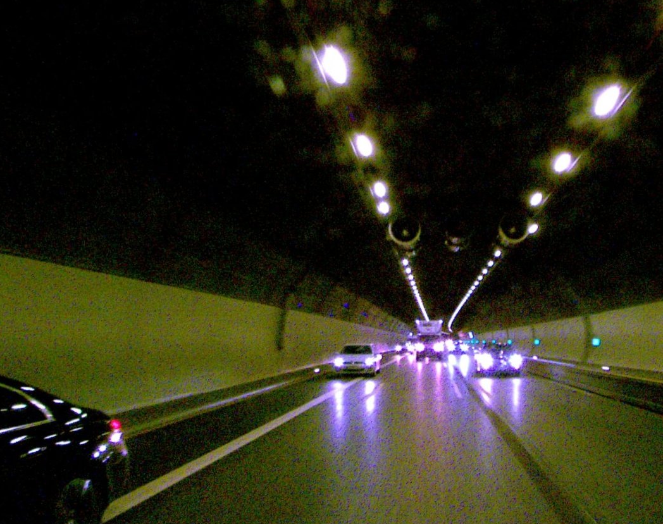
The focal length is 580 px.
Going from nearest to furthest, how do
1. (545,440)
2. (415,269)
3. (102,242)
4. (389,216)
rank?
1. (545,440)
2. (102,242)
3. (389,216)
4. (415,269)

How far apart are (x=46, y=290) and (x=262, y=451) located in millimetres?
5254

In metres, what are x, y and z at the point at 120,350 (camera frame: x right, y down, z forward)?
(-4.61, 2.07, 13.91)

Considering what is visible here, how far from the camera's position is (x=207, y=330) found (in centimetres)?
1880

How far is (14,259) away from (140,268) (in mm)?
3835

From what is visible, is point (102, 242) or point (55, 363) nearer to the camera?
point (55, 363)

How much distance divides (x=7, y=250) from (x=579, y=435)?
31.8ft

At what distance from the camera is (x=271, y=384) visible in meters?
21.1

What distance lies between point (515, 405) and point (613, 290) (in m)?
17.7

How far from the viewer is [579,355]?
115 feet

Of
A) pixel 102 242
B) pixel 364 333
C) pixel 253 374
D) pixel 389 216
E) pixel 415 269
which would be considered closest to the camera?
pixel 102 242

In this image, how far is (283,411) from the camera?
13702 millimetres

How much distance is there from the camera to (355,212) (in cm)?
2465

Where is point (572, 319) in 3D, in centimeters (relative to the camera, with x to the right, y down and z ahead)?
(1699, 383, 3797)

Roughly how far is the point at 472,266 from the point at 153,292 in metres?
38.9

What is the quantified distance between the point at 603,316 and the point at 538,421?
916 inches

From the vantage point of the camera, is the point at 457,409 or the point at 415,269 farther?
the point at 415,269

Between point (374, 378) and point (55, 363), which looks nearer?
point (55, 363)

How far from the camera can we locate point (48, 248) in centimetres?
1126

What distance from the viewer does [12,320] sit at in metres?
10.8

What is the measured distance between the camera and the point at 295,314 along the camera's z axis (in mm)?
28878

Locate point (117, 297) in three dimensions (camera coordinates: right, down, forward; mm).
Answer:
(-4517, 850, 13717)

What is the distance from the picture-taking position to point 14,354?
10.7 metres
